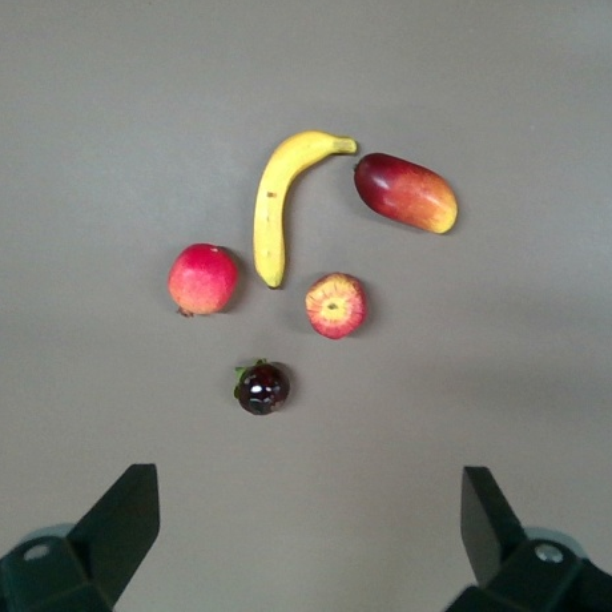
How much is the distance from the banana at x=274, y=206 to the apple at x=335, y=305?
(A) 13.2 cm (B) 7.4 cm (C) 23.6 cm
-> (A)
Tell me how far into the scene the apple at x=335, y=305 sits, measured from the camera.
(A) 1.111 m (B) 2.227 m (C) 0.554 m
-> (C)
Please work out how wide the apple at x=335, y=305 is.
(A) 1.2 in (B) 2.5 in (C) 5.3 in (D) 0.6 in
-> (B)
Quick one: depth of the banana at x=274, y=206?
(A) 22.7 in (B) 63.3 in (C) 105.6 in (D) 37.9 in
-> (A)
